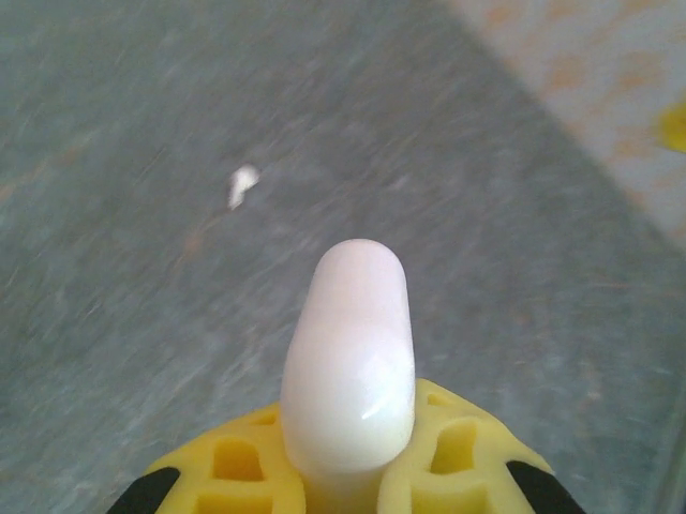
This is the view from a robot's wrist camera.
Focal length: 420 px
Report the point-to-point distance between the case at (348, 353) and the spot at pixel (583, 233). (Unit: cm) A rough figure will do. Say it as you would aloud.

fifty-two centimetres

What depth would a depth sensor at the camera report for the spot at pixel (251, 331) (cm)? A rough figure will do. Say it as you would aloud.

twenty-seven centimetres

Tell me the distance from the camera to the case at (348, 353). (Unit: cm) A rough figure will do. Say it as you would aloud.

six centimetres

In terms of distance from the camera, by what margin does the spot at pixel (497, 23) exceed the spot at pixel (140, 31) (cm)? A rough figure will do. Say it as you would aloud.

thirty centimetres

